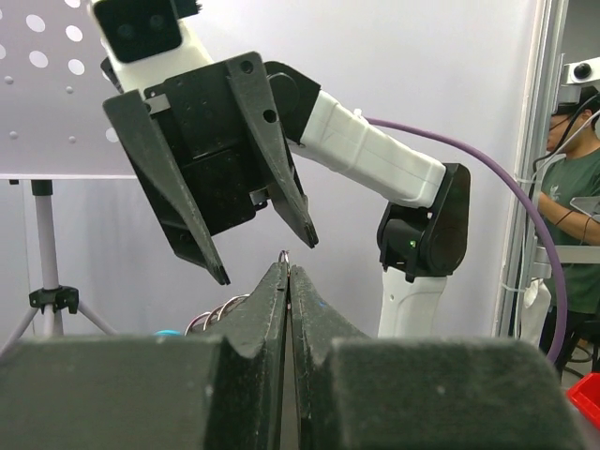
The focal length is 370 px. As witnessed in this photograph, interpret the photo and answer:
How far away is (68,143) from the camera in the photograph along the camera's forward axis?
0.486 meters

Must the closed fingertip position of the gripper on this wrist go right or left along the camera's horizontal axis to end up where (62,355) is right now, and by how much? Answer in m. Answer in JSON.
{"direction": "left", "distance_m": 0.019}

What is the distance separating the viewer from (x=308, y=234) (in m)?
0.186

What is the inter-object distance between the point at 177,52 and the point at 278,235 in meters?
0.544

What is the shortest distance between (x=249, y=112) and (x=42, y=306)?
47.9 cm

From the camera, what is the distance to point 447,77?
679 mm

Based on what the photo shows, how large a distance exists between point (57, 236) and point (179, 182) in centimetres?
75.2

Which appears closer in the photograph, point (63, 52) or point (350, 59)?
point (63, 52)

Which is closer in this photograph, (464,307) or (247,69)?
(247,69)

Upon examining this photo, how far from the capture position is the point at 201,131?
8.96 inches

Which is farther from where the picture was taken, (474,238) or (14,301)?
(14,301)

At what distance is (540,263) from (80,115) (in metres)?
0.811

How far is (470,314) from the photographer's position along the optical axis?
0.756 m

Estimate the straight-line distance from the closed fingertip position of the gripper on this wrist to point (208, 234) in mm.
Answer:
54

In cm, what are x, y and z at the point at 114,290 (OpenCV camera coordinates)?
(-39.2, 13.6, 80.2)

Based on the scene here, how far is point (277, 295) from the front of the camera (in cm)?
10.6

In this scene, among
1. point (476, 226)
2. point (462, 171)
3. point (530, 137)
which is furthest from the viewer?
point (476, 226)

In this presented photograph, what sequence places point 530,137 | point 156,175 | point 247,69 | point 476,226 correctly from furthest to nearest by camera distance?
point 476,226 > point 530,137 > point 247,69 > point 156,175

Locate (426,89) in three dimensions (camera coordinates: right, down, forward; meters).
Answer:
(0.250, -0.261, 0.687)

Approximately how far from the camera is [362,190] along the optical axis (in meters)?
0.727

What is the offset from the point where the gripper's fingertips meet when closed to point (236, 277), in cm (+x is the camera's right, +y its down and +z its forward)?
(-11.7, 8.5, 62.9)

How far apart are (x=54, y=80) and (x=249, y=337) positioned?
542 mm

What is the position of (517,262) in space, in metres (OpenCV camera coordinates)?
(0.428, 0.065, 0.695)

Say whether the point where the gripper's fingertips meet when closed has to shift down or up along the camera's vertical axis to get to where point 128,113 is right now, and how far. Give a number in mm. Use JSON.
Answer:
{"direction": "up", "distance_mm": 80}

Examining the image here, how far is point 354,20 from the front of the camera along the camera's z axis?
2.221 feet

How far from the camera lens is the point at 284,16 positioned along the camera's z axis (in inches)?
27.03

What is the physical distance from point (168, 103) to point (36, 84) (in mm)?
361
